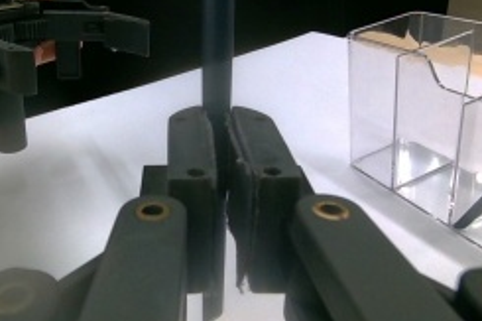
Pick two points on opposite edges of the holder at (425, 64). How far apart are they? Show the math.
True size ≈ 12.6 cm
Edges: (473, 22), (473, 241)
Apparent size = 241 − 22 = 219 px
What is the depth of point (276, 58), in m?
0.537
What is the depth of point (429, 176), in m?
0.246
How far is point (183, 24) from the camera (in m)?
1.009
